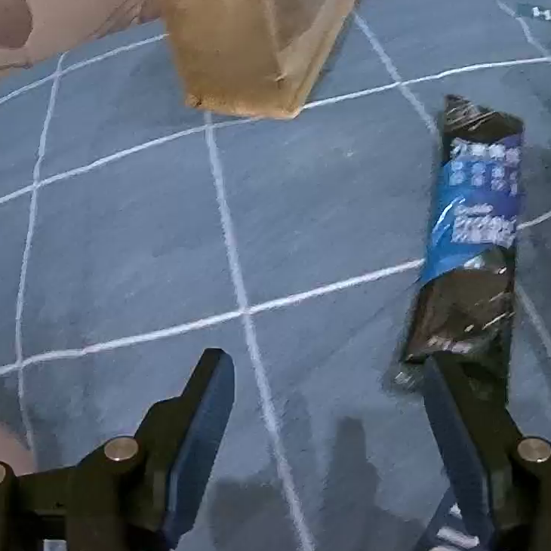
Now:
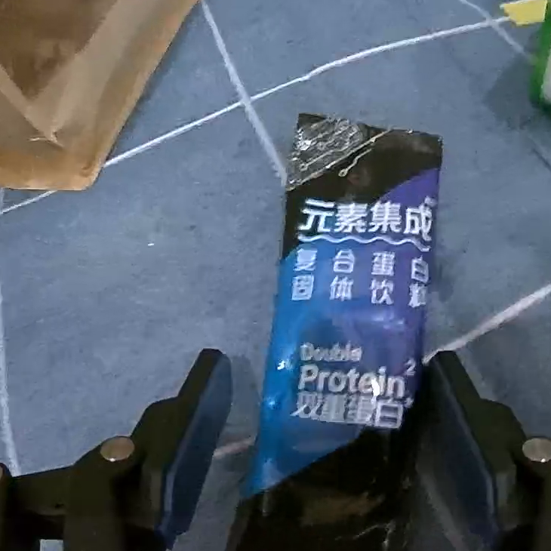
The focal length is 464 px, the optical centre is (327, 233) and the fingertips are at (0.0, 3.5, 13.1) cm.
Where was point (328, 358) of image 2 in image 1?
[471, 213]
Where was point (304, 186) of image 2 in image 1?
[452, 131]
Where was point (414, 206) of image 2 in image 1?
[511, 149]
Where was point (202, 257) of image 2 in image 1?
[384, 167]
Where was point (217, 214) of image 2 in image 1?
[393, 145]
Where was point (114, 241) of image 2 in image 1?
[320, 151]
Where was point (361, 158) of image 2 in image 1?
[481, 123]
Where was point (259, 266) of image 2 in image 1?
[419, 177]
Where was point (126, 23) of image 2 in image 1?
[326, 17]
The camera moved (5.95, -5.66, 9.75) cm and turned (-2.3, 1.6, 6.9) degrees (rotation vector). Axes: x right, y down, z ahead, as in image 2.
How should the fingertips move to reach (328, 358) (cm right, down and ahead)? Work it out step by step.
Match in image 1: (471, 213)
Lens distortion: small
Corrected for the turn = (471, 213) rotated by (2.3, -1.6, -6.9) degrees = (453, 178)
Parallax in y = 178 - 358 = -180 px
Pixels from centre = 178 - 233 = -55 px
Depth = (focal length × move down - pixels from centre × move ahead) / parallax = (464 × (-5.66) - (-55) × 9.75) / (-180) = (-2626.24 - (-536.25)) / (-180) = -2089.99 / (-180) = 11.6 cm
Right of the camera = (x - centre x) × depth / focal length = (328 - 327) × 11.6 / 464 = 0.0 cm
Down from the camera = (y - centre y) × depth / focal length = (358 - 233) × 11.6 / 464 = 3.1 cm
Offset = (right, down, depth) - fingertips = (0.0, 3.1, 11.6) - (0.0, 3.5, 13.1) = (0.0, -0.4, -1.5) cm
Between the fingers? yes
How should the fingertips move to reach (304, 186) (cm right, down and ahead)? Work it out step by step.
Match in image 1: (452, 131)
Lens distortion: small
Corrected for the turn = (452, 131) rotated by (2.3, -1.6, -6.9) degrees = (425, 98)
Parallax in x = 425 - 304 = 121 px
Pixels from centre = 425 - 327 = 98 px
Depth = (focal length × move right - pixels from centre × move ahead) / parallax = (464 × 5.95 - 98 × 9.75) / 121 = (2760.8 - 955.5) / 121 = 1805.3 / 121 = 14.9 cm
Right of the camera = (x - centre x) × depth / focal length = (304 - 327) × 14.9 / 464 = -0.7 cm
Down from the camera = (y - centre y) × depth / focal length = (186 - 233) × 14.9 / 464 = -1.5 cm
Offset = (right, down, depth) - fingertips = (-0.7, -1.5, 14.9) - (0.0, 3.5, 13.1) = (-0.7, -5.0, 1.8) cm
Between the fingers? no
